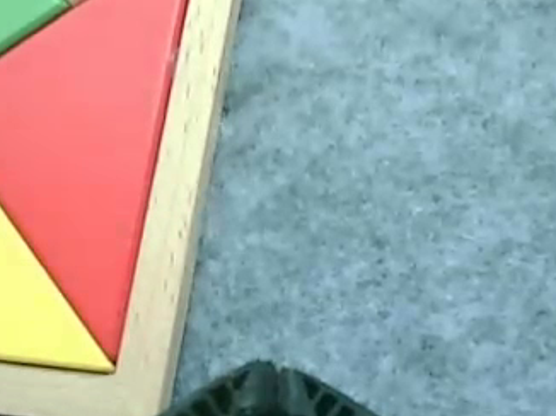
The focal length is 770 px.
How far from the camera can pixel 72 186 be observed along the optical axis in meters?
0.155

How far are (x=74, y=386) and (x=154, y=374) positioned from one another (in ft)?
0.049

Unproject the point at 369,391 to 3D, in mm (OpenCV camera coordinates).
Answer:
(17, 35, 145)

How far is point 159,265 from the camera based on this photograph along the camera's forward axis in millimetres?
149

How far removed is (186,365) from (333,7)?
85 mm

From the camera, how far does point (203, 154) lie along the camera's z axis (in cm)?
15.7

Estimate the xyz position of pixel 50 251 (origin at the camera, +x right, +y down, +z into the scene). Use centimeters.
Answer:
(-4.4, 0.8, 15.1)

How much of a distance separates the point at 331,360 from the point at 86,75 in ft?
0.253

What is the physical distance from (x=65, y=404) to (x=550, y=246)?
0.098m

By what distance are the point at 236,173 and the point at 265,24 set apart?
0.118ft

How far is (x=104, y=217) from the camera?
0.153 meters

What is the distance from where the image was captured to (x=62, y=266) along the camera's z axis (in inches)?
5.91

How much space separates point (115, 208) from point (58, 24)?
0.143 feet

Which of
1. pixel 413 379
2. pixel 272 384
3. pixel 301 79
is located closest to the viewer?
pixel 272 384

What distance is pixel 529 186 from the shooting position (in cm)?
15.6

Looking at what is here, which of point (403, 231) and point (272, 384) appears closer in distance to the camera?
point (272, 384)

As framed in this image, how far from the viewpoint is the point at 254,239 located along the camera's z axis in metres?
0.157

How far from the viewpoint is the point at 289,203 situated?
159 mm

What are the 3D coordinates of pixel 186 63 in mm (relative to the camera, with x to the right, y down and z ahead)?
(-19, -30, 163)

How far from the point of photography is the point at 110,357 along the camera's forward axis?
0.474 ft

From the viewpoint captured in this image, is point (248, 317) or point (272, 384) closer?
point (272, 384)

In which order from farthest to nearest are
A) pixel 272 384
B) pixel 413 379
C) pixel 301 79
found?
pixel 301 79, pixel 413 379, pixel 272 384
